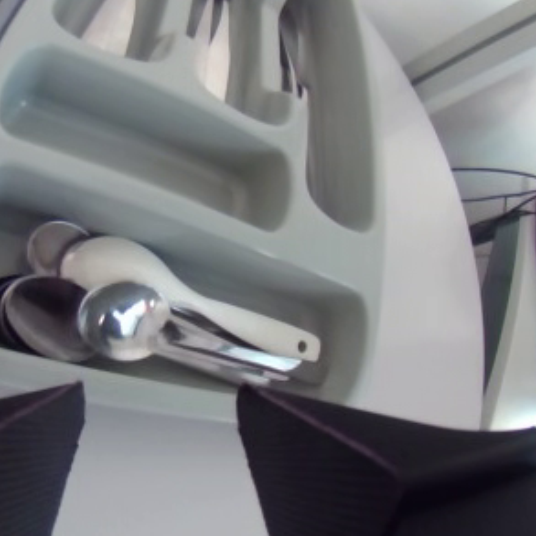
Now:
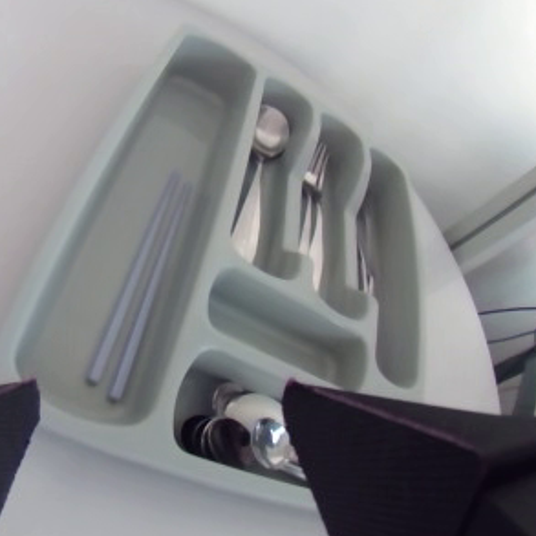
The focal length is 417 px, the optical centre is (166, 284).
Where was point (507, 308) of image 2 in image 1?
[475, 167]
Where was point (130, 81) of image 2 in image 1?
out of view
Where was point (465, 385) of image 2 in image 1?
[436, 241]
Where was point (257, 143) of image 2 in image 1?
out of view
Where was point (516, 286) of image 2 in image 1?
[486, 146]
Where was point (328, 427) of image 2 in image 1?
on the gripper
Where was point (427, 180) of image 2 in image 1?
[380, 18]
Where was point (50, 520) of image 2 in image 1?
out of view
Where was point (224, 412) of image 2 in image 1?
[54, 269]
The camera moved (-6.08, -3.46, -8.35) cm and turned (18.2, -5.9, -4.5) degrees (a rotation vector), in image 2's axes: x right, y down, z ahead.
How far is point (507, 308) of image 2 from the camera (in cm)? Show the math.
Match in image 1: (475, 167)
Lens distortion: too large to triangulate
Estimated depth ≈ 78.7 cm
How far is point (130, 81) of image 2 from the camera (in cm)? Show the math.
Match in image 1: out of view, so can't triangulate
Estimated depth ≈ 35.5 cm
